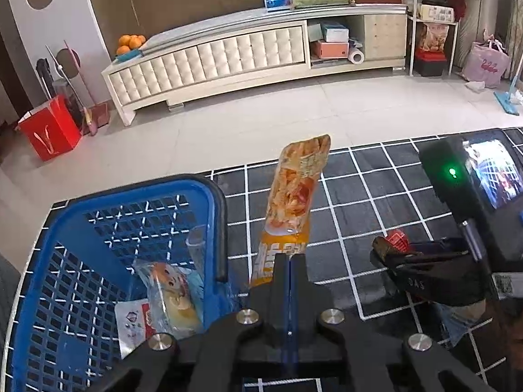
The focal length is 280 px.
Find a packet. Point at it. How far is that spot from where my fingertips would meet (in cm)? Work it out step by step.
Where the fingertips would meet: pixel (287, 259), depth: about 13.1 cm
Packet: pixel (302, 161), depth: about 14.5 cm
Forward = object depth - fingertip depth = 14.5 - 13.1 = 1.4 cm
Right of the fingertips: about 0.8 cm
Down from the fingertips: about -4.7 cm
Straight-line distance = sqrt(forward^2 + right^2 + down^2) = sqrt(1.4^2 + 0.8^2 + (-4.7)^2) = 5.0 cm
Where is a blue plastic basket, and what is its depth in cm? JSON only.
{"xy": [81, 260], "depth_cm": 21.0}
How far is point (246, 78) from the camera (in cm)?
141.5
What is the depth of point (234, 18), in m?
1.27
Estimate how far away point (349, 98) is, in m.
1.33
